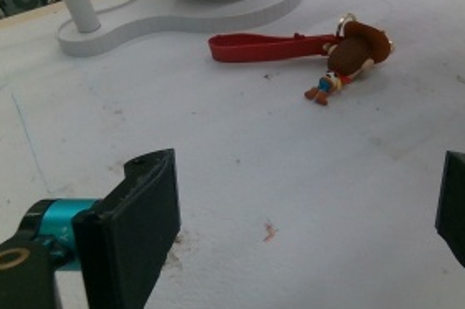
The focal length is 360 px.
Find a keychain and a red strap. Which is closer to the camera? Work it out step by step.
Keychain: pixel (359, 47), depth ≈ 26.0 cm
Red strap: pixel (235, 48), depth ≈ 28.8 cm
Compare the depths: 26.0 < 28.8
Answer: keychain
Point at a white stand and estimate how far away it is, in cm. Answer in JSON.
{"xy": [164, 9], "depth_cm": 34.1}
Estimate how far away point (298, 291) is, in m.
0.167
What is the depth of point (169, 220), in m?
0.089
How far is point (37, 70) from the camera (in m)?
0.311
